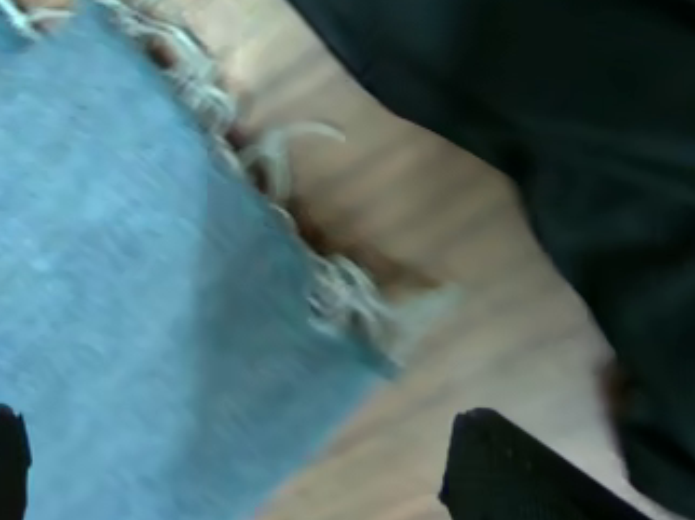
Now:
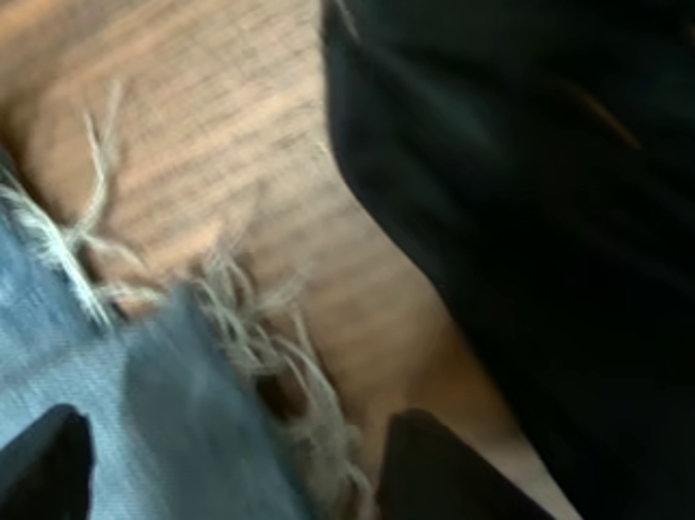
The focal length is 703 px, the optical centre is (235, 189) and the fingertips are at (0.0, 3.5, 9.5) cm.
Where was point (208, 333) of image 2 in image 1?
[104, 14]
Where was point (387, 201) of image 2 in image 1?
out of view
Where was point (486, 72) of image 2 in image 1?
out of view
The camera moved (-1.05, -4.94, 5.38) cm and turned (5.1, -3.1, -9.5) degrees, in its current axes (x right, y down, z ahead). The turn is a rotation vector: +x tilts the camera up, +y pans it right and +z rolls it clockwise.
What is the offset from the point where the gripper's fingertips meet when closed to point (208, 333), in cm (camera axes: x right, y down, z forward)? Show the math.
In image 1: (104, 14)
Lens distortion: small
Corrected for the turn = (104, 14) rotated by (-5.1, 3.1, 9.5) degrees = (170, 64)
Shift in y = 64 - 333 = -269 px
Pixels from centre = 64 - 189 = -125 px
Depth = (focal length * move down - pixels from centre * move ahead) / shift = (703 * (-4.94) - (-125) * 5.38) / (-269) = (-3472.82 - (-672.5)) / (-269) = -2800.32 / (-269) = 10.4 cm
Right of the camera = (x - centre x) * depth / focal length = (208 - 235) * 10.4 / 703 = -0.4 cm
Down from the camera = (y - centre y) * depth / focal length = (333 - 189) * 10.4 / 703 = 2.1 cm
From the fingertips = (right, down, depth) - fingertips = (-0.4, 2.1, 10.4) - (0.0, 3.5, 9.5) = (-0.4, -1.4, 0.9) cm
Is that point where the fingertips would close? maybe
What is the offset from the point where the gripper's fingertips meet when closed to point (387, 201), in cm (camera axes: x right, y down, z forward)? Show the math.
In image 1: out of view, so can't triangulate
Depth by eye ≈ 9.8 cm
Right of the camera = (x - centre x) * depth / focal length = (387 - 235) * 9.8 / 703 = 2.1 cm
Down from the camera = (y - centre y) * depth / focal length = (201 - 189) * 9.8 / 703 = 0.2 cm
From the fingertips = (right, down, depth) - fingertips = (2.1, 0.2, 9.8) - (0.0, 3.5, 9.5) = (2.1, -3.3, 0.3) cm
Is that point where the fingertips would close? no
